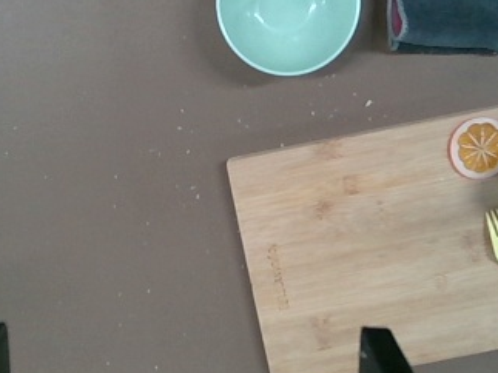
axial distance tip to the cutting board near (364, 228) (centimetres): 39
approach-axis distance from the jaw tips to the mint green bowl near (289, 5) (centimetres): 39
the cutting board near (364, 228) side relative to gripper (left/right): right
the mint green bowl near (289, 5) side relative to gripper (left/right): right
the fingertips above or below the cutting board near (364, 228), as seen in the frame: below
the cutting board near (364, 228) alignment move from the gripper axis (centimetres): 14 right and 8 down
